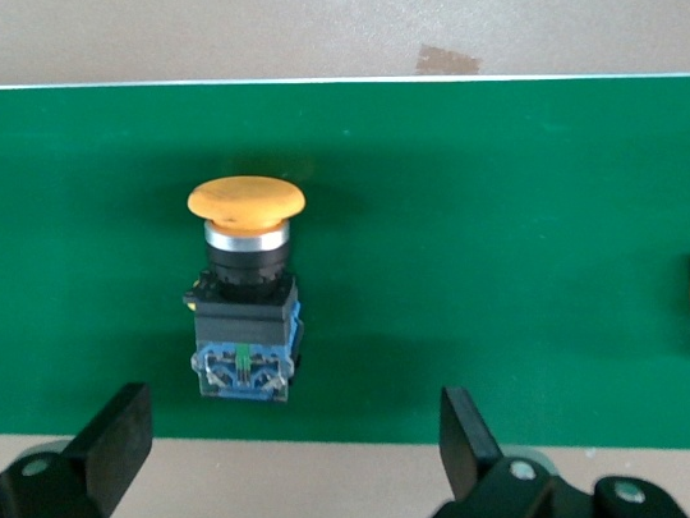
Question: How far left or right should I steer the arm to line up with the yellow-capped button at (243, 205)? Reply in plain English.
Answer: The lateral shift required before the jaws line up with the yellow-capped button at (243, 205) is 0.7 inches to the left.

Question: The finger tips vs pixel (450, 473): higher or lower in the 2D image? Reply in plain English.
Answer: The finger tips are higher in the 2D image.

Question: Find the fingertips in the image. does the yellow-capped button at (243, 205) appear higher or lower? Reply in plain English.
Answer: In the image, the yellow-capped button at (243, 205) appears higher than the fingertips.

